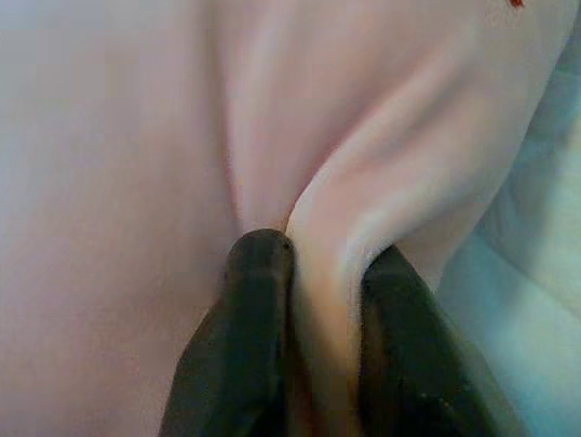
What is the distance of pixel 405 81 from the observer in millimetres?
96

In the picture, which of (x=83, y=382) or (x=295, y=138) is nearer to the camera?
(x=83, y=382)

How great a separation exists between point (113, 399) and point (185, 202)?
1.75 inches

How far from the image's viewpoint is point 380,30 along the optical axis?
0.102 m

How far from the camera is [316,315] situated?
0.251ft

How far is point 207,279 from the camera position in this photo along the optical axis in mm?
94

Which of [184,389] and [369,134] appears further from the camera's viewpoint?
[369,134]

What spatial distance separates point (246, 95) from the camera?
10.5 cm

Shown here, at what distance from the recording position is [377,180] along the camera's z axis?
0.089 m

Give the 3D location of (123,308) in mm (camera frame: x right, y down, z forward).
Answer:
(-33, 18, 87)

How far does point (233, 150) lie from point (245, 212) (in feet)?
0.050

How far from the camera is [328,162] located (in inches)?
3.72

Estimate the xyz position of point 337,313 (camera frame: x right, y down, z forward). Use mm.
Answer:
(8, 16, 75)

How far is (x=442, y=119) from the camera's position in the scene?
9.5 cm

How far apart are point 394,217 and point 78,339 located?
0.210 feet

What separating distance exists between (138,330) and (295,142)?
0.051 meters
